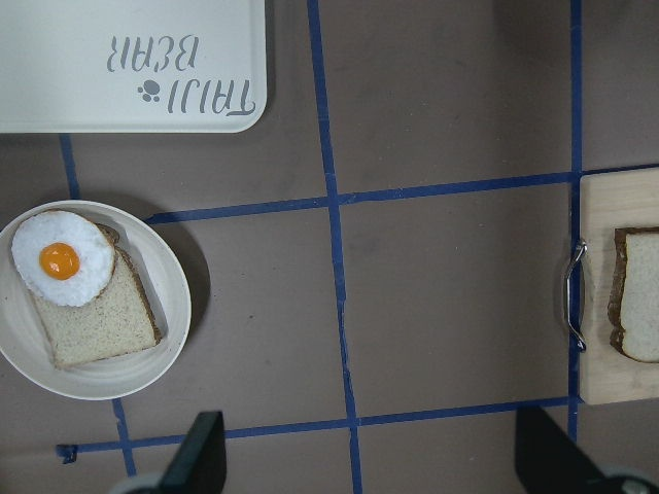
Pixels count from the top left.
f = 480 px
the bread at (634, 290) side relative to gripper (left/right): right
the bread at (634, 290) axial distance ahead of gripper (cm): 30
